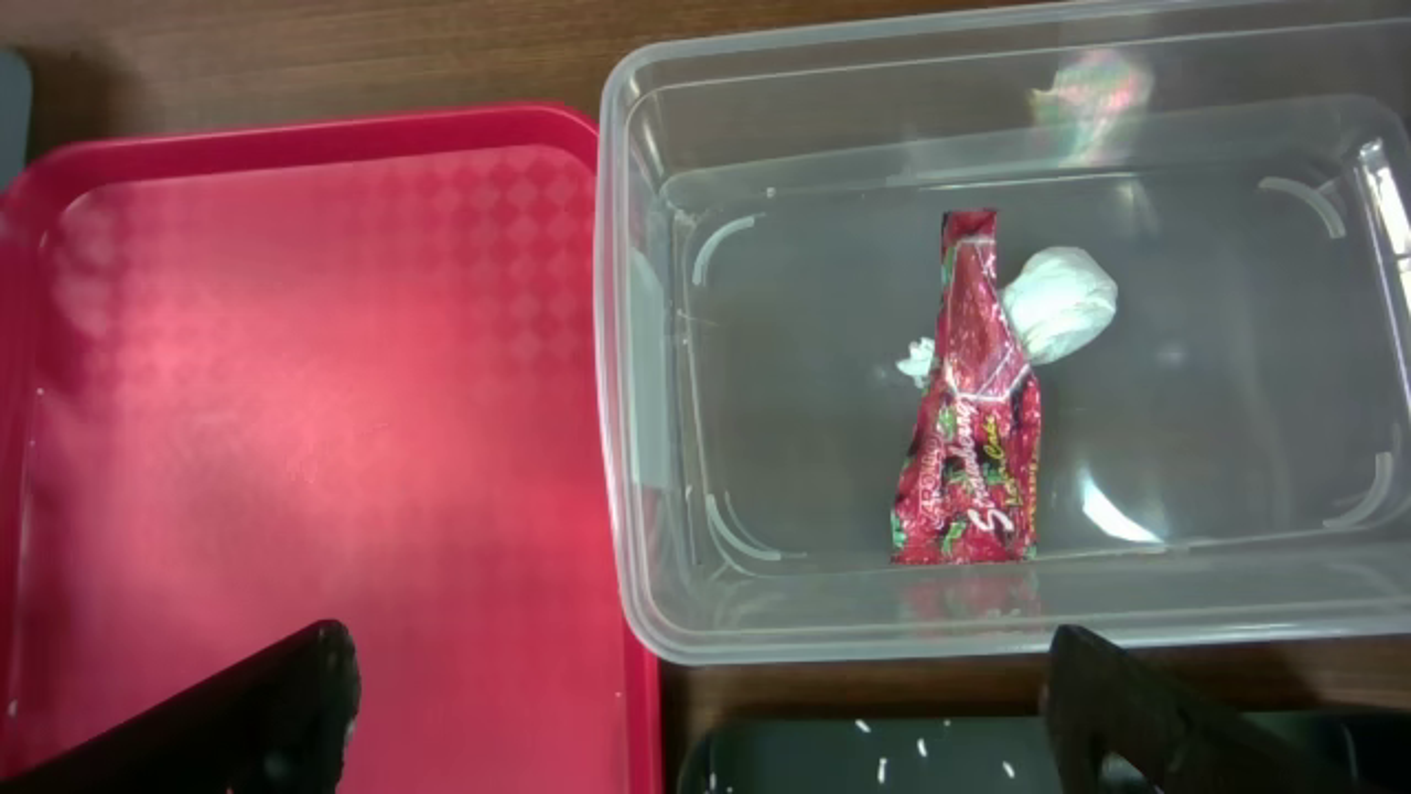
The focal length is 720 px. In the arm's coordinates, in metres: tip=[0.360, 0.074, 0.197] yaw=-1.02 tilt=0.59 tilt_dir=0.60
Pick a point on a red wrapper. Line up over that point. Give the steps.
Red wrapper: pixel (966, 492)
Spot straight below the gripper: (717, 557)
Error right in the picture ≈ 0.095 m
Error up in the picture ≈ 0.026 m
Picture right, in the arm's axes = (cos(yaw), sin(yaw)) = (cos(-1.02), sin(-1.02)) = (0.523, -0.852)
Picture up, in the arm's axes = (-sin(yaw), cos(yaw)) = (0.852, 0.523)
Move = error right × picture right + error up × picture up = 0.095 × (0.523, -0.852) + 0.026 × (0.852, 0.523) = (0.072, -0.067) m
Goal = tip + move = (0.360, 0.074) + (0.072, -0.067) = (0.432, 0.007) m
Distance to move = √(0.072² + (-0.067)²) = 0.098 m
Lined up before moving (within 0.02 m)? 0.098 ≥ 0.02, so no
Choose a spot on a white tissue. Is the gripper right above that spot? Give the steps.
White tissue: pixel (1061, 296)
Spot straight below the gripper: (717, 557)
Error right in the picture ≈ 0.130 m
Error up in the picture ≈ 0.099 m
Picture right, in the arm's axes = (cos(yaw), sin(yaw)) = (cos(-1.02), sin(-1.02)) = (0.523, -0.852)
Picture up, in the arm's axes = (-sin(yaw), cos(yaw)) = (0.852, 0.523)
Move = error right × picture right + error up × picture up = 0.130 × (0.523, -0.852) + 0.099 × (0.852, 0.523) = (0.152, -0.059) m
Goal = tip + move = (0.360, 0.074) + (0.152, -0.059) = (0.512, 0.015) m
Distance to move = √(0.152² + (-0.059)²) = 0.163 m
Lined up (within 0.02 m)? 0.163 ≥ 0.02, so no
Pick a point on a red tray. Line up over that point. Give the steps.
Red tray: pixel (300, 453)
Spot straight below the gripper: (717, 557)
Error right in the picture ≈ -0.182 m
Error up in the picture ≈ 0.042 m
Picture right, in the arm's axes = (cos(yaw), sin(yaw)) = (cos(-1.02), sin(-1.02)) = (0.523, -0.852)
Picture up, in the arm's axes = (-sin(yaw), cos(yaw)) = (0.852, 0.523)
Move = error right × picture right + error up × picture up = -0.182 × (0.523, -0.852) + 0.042 × (0.852, 0.523) = (-0.059, 0.177) m
Goal = tip + move = (0.360, 0.074) + (-0.059, 0.177) = (0.301, 0.251) m
Distance to move = √((-0.059)² + 0.177²) = 0.187 m
Lined up before moving (within 0.02 m)? 0.187 ≥ 0.02, so no
